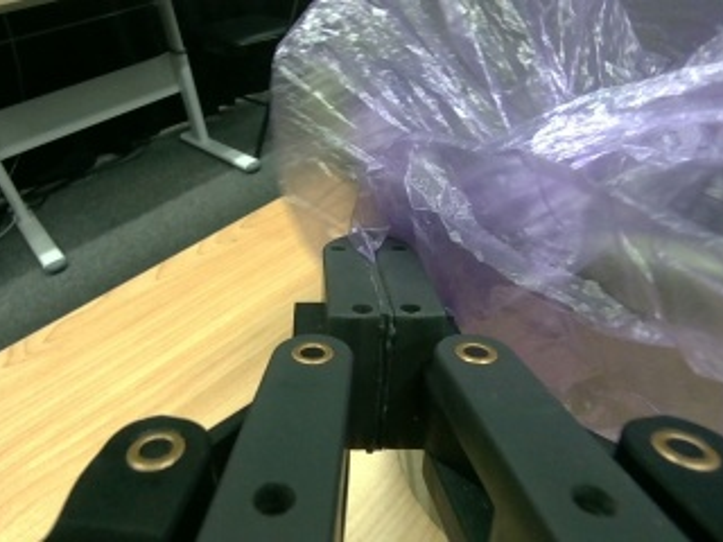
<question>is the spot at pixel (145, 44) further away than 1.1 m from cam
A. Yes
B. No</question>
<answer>A. Yes</answer>
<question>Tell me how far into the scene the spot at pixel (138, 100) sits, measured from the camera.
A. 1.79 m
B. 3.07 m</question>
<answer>A. 1.79 m</answer>
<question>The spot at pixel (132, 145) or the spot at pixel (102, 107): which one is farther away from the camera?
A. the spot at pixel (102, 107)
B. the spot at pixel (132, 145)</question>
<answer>B. the spot at pixel (132, 145)</answer>
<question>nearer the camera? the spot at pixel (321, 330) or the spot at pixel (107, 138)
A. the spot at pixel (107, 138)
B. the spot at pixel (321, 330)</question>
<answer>B. the spot at pixel (321, 330)</answer>
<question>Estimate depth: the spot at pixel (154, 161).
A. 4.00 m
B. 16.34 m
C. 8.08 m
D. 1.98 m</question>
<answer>D. 1.98 m</answer>
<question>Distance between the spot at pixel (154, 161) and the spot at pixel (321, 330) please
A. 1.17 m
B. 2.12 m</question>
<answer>B. 2.12 m</answer>
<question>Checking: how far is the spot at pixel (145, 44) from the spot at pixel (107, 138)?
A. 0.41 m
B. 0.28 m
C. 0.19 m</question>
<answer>A. 0.41 m</answer>
